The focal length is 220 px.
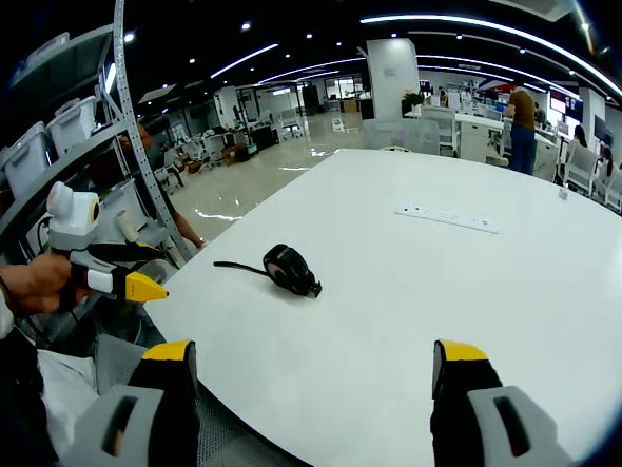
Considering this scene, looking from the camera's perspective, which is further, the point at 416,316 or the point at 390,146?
the point at 390,146

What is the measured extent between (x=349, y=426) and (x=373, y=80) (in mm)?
6290

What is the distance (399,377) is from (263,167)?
407.4 centimetres

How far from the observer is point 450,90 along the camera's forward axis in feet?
14.03

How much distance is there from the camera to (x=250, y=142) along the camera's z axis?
474.1cm

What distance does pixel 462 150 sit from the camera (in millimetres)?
2372

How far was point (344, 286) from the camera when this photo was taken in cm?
40.6

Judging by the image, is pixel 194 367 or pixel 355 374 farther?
pixel 355 374

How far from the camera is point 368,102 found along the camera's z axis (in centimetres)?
519.7

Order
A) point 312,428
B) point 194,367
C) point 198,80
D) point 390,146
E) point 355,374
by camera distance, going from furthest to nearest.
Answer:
point 198,80 → point 390,146 → point 355,374 → point 312,428 → point 194,367

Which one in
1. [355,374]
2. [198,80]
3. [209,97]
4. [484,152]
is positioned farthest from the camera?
[209,97]

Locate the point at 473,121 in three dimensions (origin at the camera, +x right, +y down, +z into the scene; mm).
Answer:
(2215, -1562, 2174)

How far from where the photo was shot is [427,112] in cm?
243.2

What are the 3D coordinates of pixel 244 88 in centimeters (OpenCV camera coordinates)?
(-192.9, -415.1, 518.7)

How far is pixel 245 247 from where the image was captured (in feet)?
1.88

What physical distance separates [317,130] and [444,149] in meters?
3.64

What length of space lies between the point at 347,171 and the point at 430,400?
2.746 ft

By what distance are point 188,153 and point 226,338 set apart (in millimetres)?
5687

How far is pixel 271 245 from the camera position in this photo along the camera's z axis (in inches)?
21.88

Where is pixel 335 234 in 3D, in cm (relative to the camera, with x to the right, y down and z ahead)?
(6.1, 0.3, 54.6)

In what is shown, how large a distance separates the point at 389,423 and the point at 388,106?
6184mm

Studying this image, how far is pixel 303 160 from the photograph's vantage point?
378.5cm

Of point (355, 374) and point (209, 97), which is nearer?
point (355, 374)
